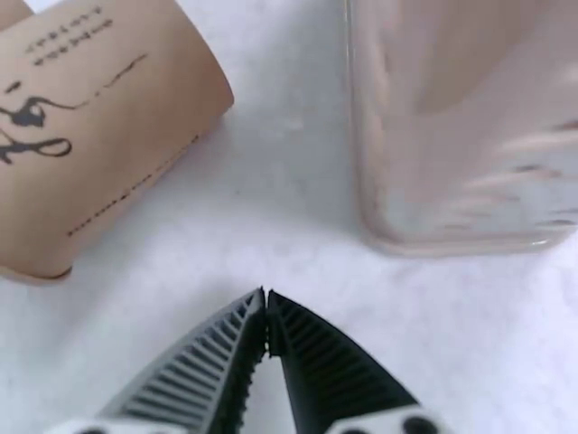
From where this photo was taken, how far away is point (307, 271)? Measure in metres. Approximately 0.180 metres.
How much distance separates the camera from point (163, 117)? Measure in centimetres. Approximately 14.6 centimetres.
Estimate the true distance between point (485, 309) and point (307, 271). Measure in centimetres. Approximately 7.2 centimetres.
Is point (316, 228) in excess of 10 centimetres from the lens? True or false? True.
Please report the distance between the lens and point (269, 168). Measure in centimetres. Approximately 19.3 centimetres.
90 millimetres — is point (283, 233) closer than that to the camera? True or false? False.
